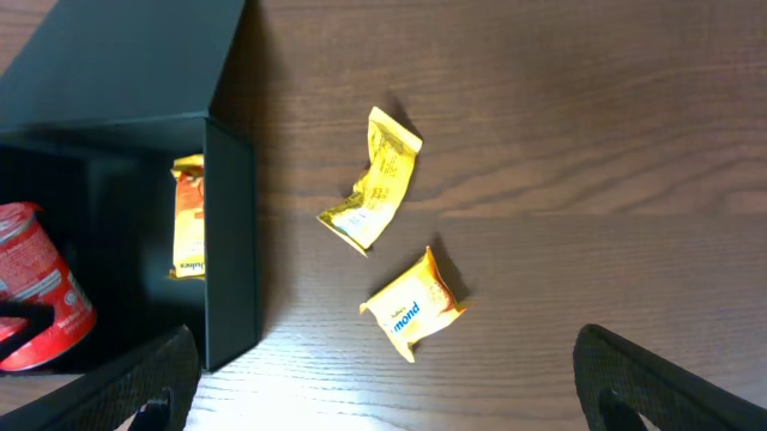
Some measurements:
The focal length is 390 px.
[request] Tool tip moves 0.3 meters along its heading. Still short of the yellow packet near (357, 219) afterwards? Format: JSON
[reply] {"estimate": false}
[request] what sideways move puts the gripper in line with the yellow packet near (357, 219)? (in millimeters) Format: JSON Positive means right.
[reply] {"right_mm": -19}
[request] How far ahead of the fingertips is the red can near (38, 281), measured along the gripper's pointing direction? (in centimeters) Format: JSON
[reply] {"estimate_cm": 15.9}
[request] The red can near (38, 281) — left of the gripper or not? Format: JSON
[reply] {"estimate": true}
